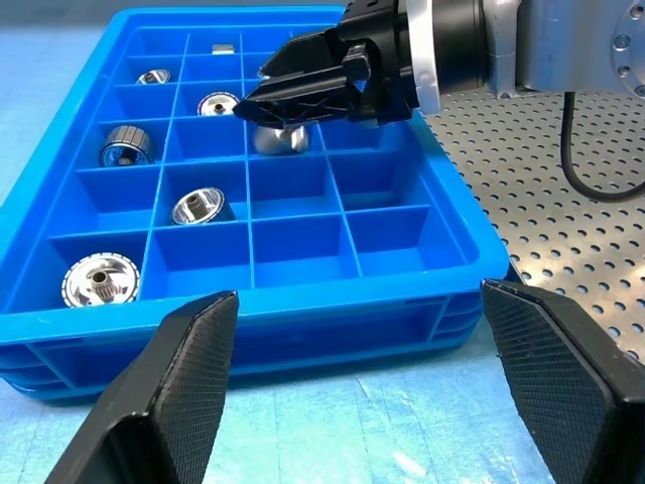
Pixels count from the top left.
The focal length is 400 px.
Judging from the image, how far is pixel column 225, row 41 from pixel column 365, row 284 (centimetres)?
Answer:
30.1
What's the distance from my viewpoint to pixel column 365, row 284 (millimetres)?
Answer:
159
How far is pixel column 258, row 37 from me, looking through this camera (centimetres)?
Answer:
36.1
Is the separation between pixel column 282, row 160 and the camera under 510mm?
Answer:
Yes
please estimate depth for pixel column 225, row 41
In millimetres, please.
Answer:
357
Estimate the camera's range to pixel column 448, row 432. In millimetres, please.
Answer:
176
